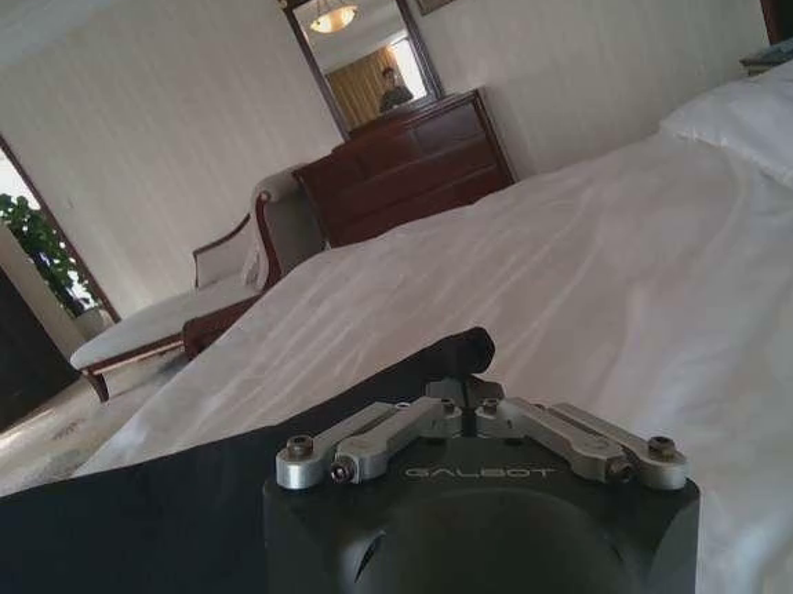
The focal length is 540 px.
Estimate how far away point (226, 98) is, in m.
3.539
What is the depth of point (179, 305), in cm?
361.5
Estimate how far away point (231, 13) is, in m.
3.346
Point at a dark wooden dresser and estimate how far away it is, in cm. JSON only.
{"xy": [430, 160], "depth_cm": 301.7}
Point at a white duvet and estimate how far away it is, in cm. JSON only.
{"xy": [659, 290], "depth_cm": 60.8}
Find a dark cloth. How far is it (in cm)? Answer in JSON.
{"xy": [396, 97], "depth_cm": 337.1}
